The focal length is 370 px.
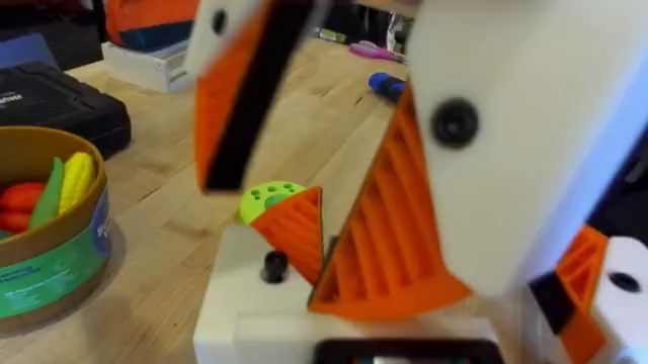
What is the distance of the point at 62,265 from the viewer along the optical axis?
250mm

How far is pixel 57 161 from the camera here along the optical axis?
268 millimetres

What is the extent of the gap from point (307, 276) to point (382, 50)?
83.4 centimetres

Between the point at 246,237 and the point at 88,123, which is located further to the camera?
the point at 88,123

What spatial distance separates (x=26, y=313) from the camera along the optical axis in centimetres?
25.4

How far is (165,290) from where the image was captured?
31.1 cm

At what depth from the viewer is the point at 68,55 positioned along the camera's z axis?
95.58 inches

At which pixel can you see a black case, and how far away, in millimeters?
(61, 96), 412 millimeters

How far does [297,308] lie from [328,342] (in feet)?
0.056

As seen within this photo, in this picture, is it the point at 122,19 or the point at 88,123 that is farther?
the point at 122,19

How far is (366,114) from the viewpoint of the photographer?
631 millimetres

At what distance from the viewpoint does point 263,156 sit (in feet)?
1.602

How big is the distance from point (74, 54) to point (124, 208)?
8.831ft

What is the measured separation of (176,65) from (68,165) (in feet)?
1.193

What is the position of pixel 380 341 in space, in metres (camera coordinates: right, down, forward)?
(0.016, 0.043, 0.103)

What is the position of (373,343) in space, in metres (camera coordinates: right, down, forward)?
(0.014, 0.043, 0.101)

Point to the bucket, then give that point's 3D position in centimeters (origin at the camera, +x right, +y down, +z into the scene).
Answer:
(61, 273), at (-17.8, 6.0, 25.2)

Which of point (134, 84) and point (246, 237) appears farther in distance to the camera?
point (134, 84)

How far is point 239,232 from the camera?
148 millimetres
